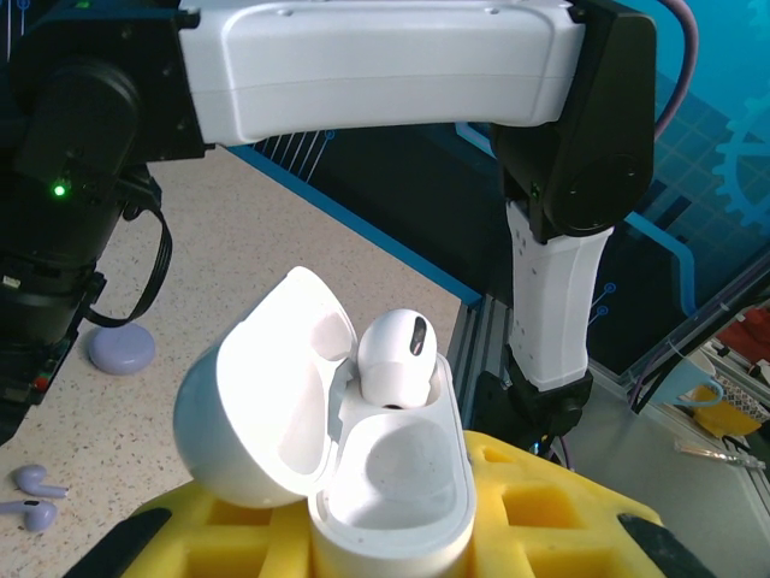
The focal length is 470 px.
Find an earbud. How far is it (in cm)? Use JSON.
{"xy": [400, 348], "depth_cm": 8.6}
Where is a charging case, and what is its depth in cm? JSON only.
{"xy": [277, 428], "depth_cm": 6.1}
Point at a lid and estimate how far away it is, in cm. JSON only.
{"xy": [282, 361], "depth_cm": 7.2}
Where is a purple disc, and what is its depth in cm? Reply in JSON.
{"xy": [122, 349], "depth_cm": 38.4}
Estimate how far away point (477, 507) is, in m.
0.064
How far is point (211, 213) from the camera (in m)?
0.606
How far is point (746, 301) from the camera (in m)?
0.670
